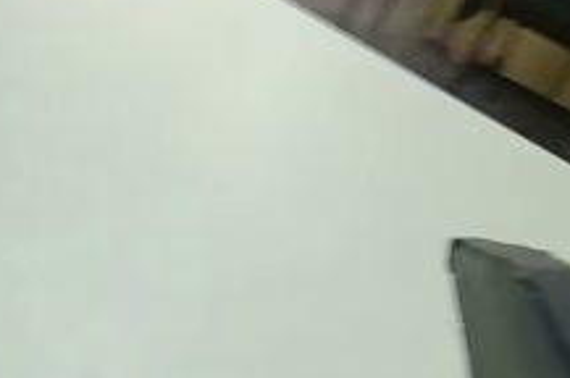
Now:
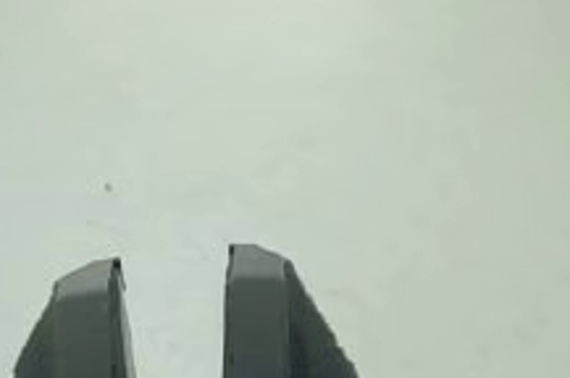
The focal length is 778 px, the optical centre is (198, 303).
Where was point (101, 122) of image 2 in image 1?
[79, 307]
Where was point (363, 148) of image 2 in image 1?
[321, 359]
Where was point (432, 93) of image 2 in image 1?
[386, 301]
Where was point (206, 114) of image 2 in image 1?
[179, 307]
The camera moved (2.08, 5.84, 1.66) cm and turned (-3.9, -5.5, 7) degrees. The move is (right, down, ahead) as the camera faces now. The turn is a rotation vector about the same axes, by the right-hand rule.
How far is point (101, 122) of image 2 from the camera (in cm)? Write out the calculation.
Match in image 1: (79, 307)
Lens distortion: small
Corrected for the turn = (79, 307) rotated by (3.9, 5.5, -7) degrees = (152, 264)
Shift in y = 264 - 122 = 142 px
Pixels from centre = 264 - 303 = -39 px
Depth = (focal length · move down - pixels from centre · move ahead) / shift = (778 · 5.84 - (-39) · 1.66) / 142 = (4543.52 - (-64.74)) / 142 = 4608.26 / 142 = 32.5 cm
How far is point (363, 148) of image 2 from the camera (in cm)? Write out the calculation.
Match in image 1: (321, 359)
Lens distortion: small
Corrected for the turn = (321, 359) rotated by (3.9, 5.5, -7) degrees = (401, 286)
Shift in y = 286 - 148 = 138 px
Pixels from centre = 286 - 303 = -17 px
Depth = (focal length · move down - pixels from centre · move ahead) / shift = (778 · 5.84 - (-17) · 1.66) / 138 = (4543.52 - (-28.22)) / 138 = 4571.74 / 138 = 33.1 cm
